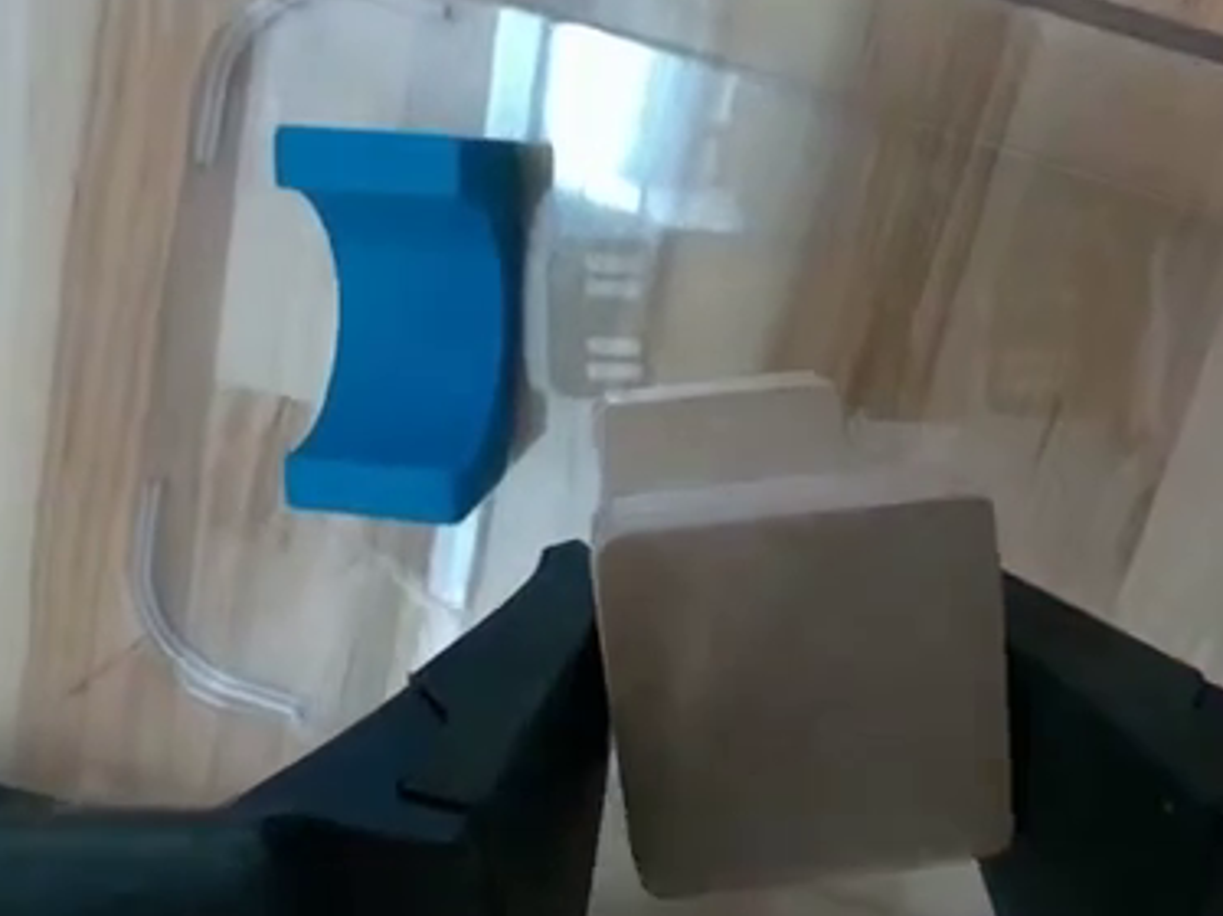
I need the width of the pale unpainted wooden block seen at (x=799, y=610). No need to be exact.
roughly 3 centimetres

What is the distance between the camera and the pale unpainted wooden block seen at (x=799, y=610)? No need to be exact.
Its depth is about 8 centimetres.

